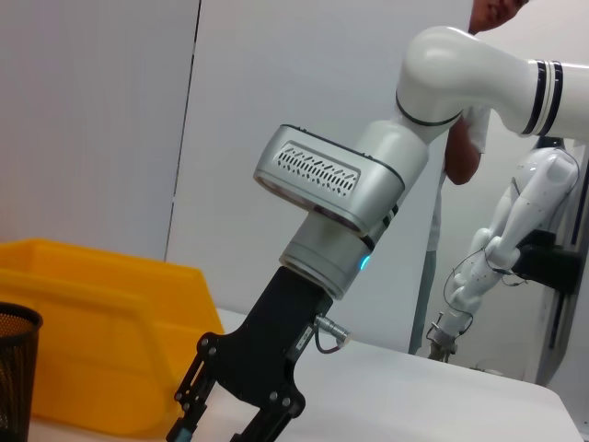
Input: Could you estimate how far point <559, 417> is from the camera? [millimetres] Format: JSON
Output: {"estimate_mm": 658}
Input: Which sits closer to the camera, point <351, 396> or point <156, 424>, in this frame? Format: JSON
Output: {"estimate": "point <156, 424>"}
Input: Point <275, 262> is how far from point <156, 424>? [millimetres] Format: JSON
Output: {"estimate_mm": 441}
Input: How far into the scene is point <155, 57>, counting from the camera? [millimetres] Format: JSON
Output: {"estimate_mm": 780}
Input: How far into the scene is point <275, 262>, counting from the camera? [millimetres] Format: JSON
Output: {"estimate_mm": 869}
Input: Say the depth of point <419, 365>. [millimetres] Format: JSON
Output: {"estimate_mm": 765}
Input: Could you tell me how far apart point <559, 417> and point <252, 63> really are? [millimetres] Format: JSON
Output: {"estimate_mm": 629}
